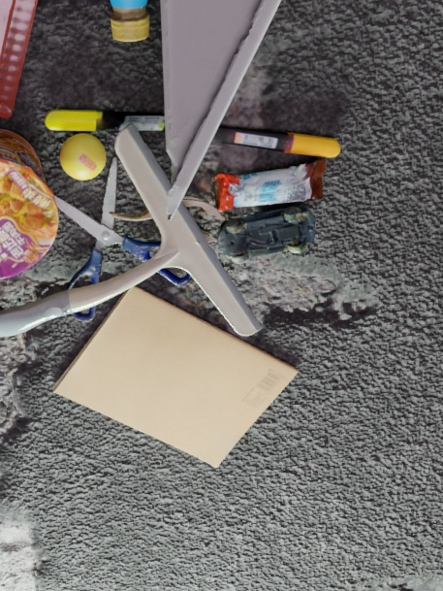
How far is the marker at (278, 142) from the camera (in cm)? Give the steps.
Edges: (216, 133), (340, 149)
True span parallel to the image plane ≈ 11.1 cm
Span in the image = √((340 - 216)² + (149 - 133)²) = 125 px
Focal length ≈ 890 px
Distance = focal length · true span / span in the image = 890 · 11.1 / 125 = 79.0 cm
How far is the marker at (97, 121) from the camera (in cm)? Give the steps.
Edges: (44, 120), (164, 120)
True span parallel to the image plane ≈ 10.4 cm
Span in the image = 164 - 44 = 120 px
Distance = focal length · true span / span in the image = 890 · 10.4 / 120 = 77.1 cm
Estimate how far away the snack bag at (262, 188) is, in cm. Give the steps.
Edges: (215, 194), (322, 178)
True span parallel to the image plane ≈ 9.8 cm
Span in the image = √((322 - 215)² + (194 - 178)²) = 108 px
Distance = focal length · true span / span in the image = 890 · 9.8 / 108 = 80.8 cm
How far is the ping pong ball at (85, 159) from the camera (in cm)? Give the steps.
Edges: (83, 132), (83, 181)
True span parallel to the image plane ≈ 4.2 cm
Span in the image = 181 - 132 = 49 px
Distance = focal length · true span / span in the image = 890 · 4.2 / 49 = 76.3 cm
